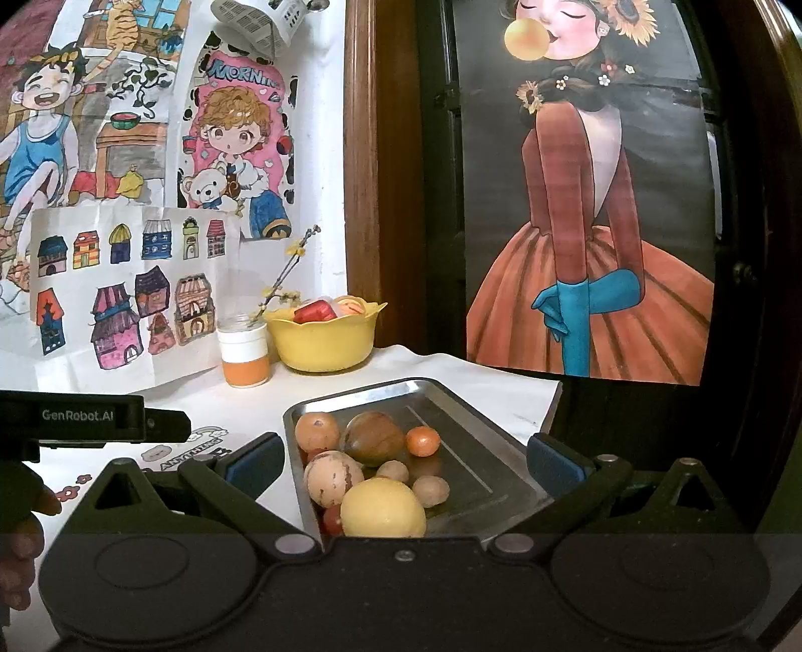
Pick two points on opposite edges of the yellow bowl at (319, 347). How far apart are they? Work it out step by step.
Real size ≈ 16.9 cm
Edge pixels: (275, 346), (374, 328)
Size in pixels = √((374 - 275)² + (346 - 328)²) = 101 px
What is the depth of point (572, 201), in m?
0.720
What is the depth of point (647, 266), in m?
0.680
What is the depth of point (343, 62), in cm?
63.8
